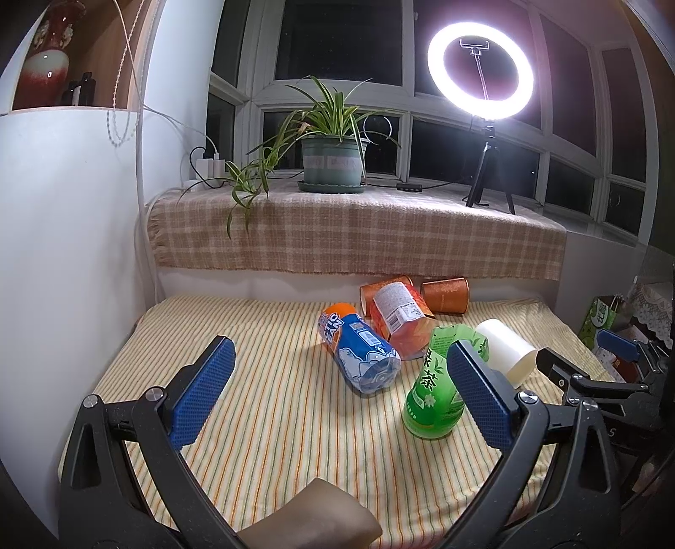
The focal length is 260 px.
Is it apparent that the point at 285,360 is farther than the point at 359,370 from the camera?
Yes

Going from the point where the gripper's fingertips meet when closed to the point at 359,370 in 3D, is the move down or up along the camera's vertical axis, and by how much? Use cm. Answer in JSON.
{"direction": "down", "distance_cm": 7.7}

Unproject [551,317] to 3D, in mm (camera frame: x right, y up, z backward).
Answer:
(479, -111, -428)

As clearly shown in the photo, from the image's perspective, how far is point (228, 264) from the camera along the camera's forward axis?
455 millimetres

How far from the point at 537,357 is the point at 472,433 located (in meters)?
0.146

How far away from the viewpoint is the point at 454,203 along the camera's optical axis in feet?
1.691

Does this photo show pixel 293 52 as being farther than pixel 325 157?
Yes

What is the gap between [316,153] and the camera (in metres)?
0.487

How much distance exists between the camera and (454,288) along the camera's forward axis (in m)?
0.443

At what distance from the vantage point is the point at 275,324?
16.46 inches

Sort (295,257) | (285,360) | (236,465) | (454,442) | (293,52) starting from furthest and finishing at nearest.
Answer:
1. (293,52)
2. (295,257)
3. (285,360)
4. (454,442)
5. (236,465)

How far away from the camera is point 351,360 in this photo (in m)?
0.281

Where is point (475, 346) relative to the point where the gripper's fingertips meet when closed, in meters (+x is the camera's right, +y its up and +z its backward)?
(0.125, -0.036, -0.075)

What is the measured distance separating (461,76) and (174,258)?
734 millimetres

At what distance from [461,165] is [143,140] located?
1.289 meters

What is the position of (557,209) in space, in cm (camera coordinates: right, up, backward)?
(139.0, 37.2, -117.6)

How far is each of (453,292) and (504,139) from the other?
3.853ft

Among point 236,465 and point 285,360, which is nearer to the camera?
point 236,465

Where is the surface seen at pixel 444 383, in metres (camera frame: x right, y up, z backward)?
(0.093, -0.100, -0.197)

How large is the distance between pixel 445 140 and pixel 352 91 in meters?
0.498

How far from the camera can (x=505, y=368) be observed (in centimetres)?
25.6

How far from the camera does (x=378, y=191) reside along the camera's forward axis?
1.950 feet

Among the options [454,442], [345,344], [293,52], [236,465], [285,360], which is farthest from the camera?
[293,52]

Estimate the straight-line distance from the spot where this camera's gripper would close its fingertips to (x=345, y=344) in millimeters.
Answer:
182

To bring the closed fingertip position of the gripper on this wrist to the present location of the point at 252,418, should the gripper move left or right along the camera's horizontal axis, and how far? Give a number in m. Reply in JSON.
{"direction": "left", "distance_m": 0.094}

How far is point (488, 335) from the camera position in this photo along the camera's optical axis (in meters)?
0.305

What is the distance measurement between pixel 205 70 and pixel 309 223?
0.607 metres
